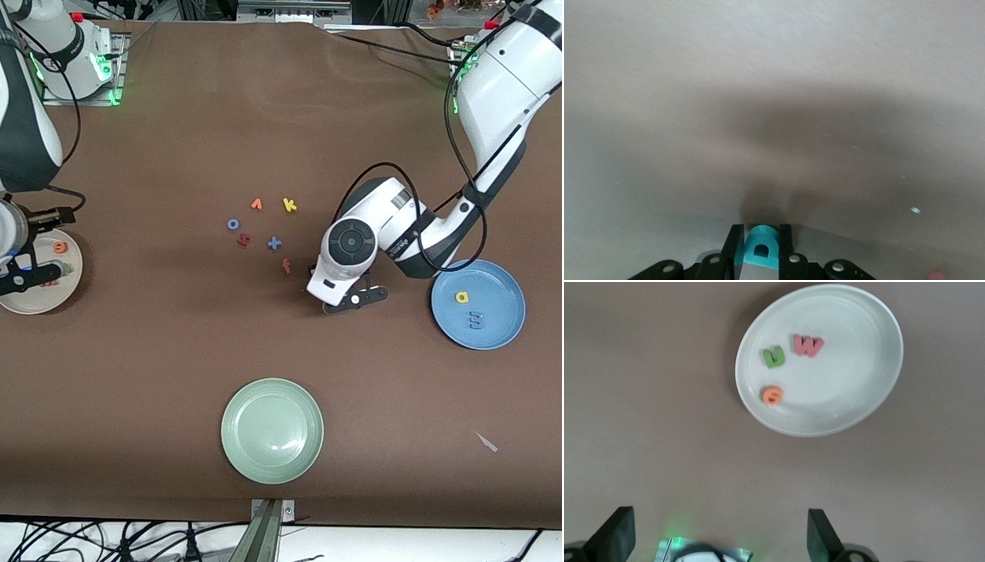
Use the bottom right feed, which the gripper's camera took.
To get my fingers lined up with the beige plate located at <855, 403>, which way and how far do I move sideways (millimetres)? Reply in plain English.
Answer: Lining my fingers up with the beige plate located at <855, 403> takes a sideways move of 164 millimetres right.
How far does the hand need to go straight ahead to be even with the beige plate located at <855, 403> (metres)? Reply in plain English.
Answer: The gripper's remaining advance to be level with the beige plate located at <855, 403> is 0.24 metres.
